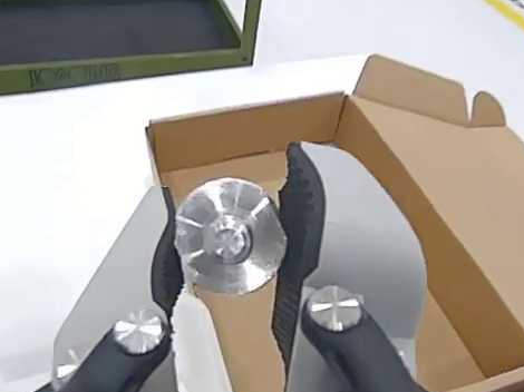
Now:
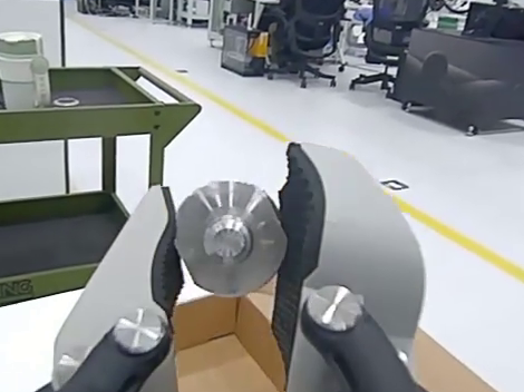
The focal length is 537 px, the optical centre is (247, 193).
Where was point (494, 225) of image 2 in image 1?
out of view
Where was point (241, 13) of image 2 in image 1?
out of view
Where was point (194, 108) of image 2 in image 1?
out of view
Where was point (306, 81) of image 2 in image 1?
out of view
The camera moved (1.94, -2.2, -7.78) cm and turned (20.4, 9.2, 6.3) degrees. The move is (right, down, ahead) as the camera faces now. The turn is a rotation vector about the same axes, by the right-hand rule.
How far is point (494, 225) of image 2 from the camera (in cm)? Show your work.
In image 1: out of view, so can't triangulate
Depth ≈ 238.5 cm
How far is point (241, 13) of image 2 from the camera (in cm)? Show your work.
In image 1: out of view, so can't triangulate
Depth ≈ 489.4 cm
